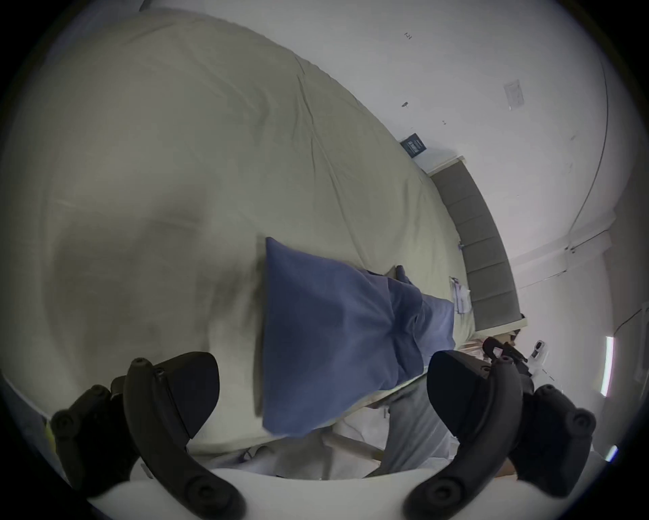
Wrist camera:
> Quick one: the surface at (x=448, y=198) or the surface at (x=184, y=149), which is farther out from the camera?
A) the surface at (x=184, y=149)
B) the surface at (x=448, y=198)
B) the surface at (x=448, y=198)
> Quick sanity check: the surface at (x=182, y=349) more than 0.2 m out from the camera?
A) No
B) Yes
A) No
> Camera distance of the surface at (x=280, y=119)?
A) 0.248 m
B) 0.385 m
C) 0.597 m
A) 0.248 m
> hey which is further back, the surface at (x=224, y=201) or the surface at (x=260, y=138)
A) the surface at (x=224, y=201)
B) the surface at (x=260, y=138)
B) the surface at (x=260, y=138)
> So how far away from us is the surface at (x=453, y=154) in this picture?
A) 0.185 m
B) 0.335 m
C) 0.607 m
D) 1.101 m
D) 1.101 m
> How far is the surface at (x=260, y=138) away from the surface at (x=184, y=149)?
A) 0.324 m
B) 0.183 m
C) 0.573 m
D) 0.104 m
D) 0.104 m
